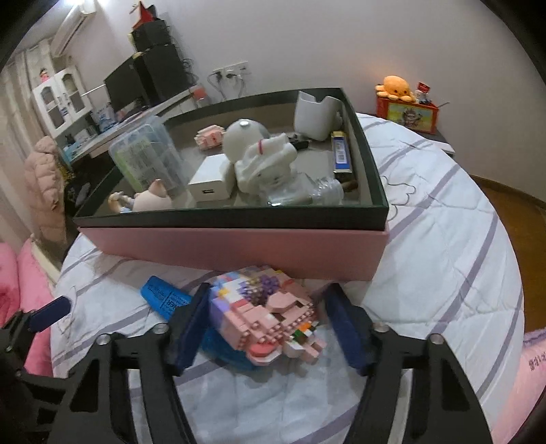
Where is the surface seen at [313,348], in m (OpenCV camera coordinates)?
(0.022, 0.056, 0.091)

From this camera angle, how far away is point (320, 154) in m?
0.210

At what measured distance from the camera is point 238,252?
0.387ft

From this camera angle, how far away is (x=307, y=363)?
0.311ft

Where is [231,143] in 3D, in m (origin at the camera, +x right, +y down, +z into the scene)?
(-0.032, -0.076, 0.163)

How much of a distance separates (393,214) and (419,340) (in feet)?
0.341

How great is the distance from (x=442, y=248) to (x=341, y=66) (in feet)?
3.990

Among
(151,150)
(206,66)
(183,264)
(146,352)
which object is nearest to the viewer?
(146,352)

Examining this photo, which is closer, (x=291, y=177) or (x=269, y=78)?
(x=291, y=177)

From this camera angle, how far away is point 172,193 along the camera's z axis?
21.8cm

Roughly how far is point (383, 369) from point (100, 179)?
209.8 cm

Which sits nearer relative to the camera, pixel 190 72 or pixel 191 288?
pixel 191 288

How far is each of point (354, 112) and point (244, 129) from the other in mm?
94

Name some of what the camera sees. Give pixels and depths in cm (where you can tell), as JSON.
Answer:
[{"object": "storage box", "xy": [239, 245], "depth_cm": 11.2}, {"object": "striped bed cover", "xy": [444, 245], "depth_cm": 11.4}, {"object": "clear container", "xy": [146, 154]}, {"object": "brick-built toy", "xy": [270, 314], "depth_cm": 9.3}]

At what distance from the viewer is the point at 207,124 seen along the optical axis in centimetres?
28.9

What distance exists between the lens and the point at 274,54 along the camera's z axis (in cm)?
88.1

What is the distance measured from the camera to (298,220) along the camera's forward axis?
0.091 m

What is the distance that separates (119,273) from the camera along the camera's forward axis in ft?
0.539
